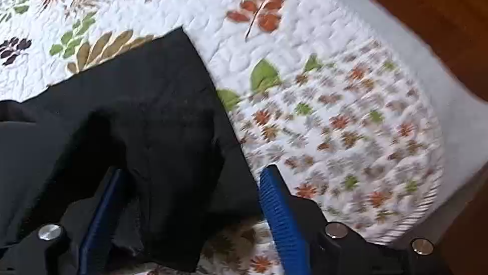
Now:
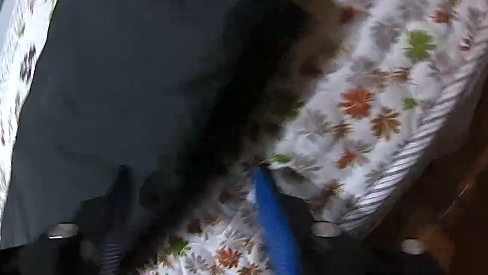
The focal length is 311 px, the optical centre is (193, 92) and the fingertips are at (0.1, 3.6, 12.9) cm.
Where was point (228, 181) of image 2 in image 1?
[160, 267]
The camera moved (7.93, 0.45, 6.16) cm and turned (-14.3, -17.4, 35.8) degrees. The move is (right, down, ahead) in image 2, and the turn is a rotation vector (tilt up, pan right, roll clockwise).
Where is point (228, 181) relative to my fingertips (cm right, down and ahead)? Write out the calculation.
Match in image 1: (160, 267)
Lens distortion: too large to triangulate
Estimated depth ~ 14.3 cm
Right of the camera = (x - centre x) * depth / focal length = (228 - 193) * 14.3 / 311 = 1.6 cm
Down from the camera = (y - centre y) * depth / focal length = (181 - 92) * 14.3 / 311 = 4.1 cm
From the fingertips = (right, down, depth) - fingertips = (1.6, 4.1, 14.3) - (0.1, 3.6, 12.9) = (1.5, 0.5, 1.4) cm
Between the fingers? maybe
